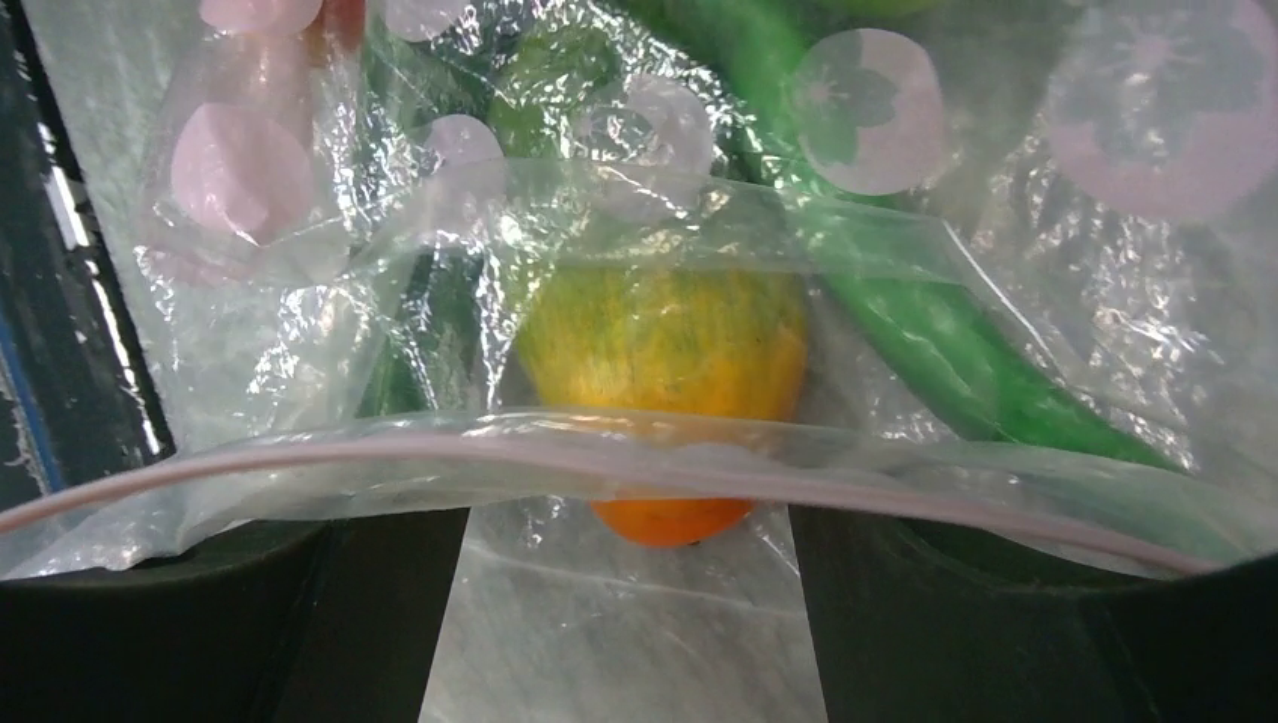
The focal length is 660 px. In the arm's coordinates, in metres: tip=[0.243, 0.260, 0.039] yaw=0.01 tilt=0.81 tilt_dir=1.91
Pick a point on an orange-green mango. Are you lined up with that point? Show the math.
Orange-green mango: pixel (663, 354)
Where the gripper would land if it went straight down: (625, 440)
Error right in the picture ≈ 0.012 m
Error up in the picture ≈ 0.022 m
Picture right, in the arm's axes = (cos(yaw), sin(yaw)) = (cos(0.01), sin(0.01)) = (1.000, 0.010)
Picture up, in the arm's axes = (-sin(yaw), cos(yaw)) = (-0.010, 1.000)
Move = error right × picture right + error up × picture up = 0.012 × (1.000, 0.010) + 0.022 × (-0.010, 1.000) = (0.012, 0.022) m
New position = tip + move = (0.243, 0.260) + (0.012, 0.022) = (0.255, 0.282) m
Length of the move = √(0.012² + 0.022²) = 0.025 m
Lined up (within 0.02 m)? 0.025 ≥ 0.02, so no
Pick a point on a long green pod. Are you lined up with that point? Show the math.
Long green pod: pixel (904, 332)
Where the gripper would land if it went straight down: (625, 440)
Error right in the picture ≈ 0.059 m
Error up in the picture ≈ 0.025 m
Picture right, in the arm's axes = (cos(yaw), sin(yaw)) = (cos(0.01), sin(0.01)) = (1.000, 0.010)
Picture up, in the arm's axes = (-sin(yaw), cos(yaw)) = (-0.010, 1.000)
Move = error right × picture right + error up × picture up = 0.059 × (1.000, 0.010) + 0.025 × (-0.010, 1.000) = (0.059, 0.026) m
New position = tip + move = (0.243, 0.260) + (0.059, 0.026) = (0.302, 0.286) m
Length of the move = √(0.059² + 0.026²) = 0.064 m
Lined up (within 0.02 m)? 0.064 ≥ 0.02, so no
